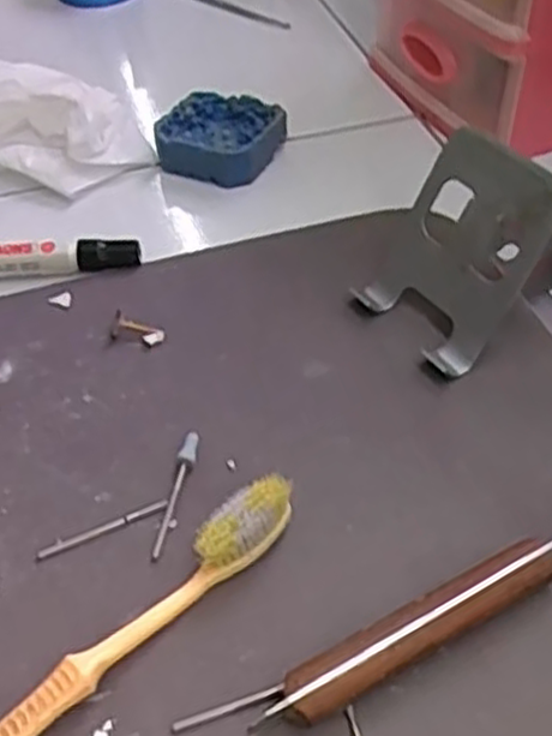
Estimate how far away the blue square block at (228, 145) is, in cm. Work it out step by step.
Opposite edges: (154, 139), (285, 139)
Physical size ≈ 6.7 cm
Apparent size = 285 - 154 = 131 px
Focal length ≈ 870 px
Distance = focal length × physical size / apparent size = 870 × 6.7 / 131 = 44.5 cm
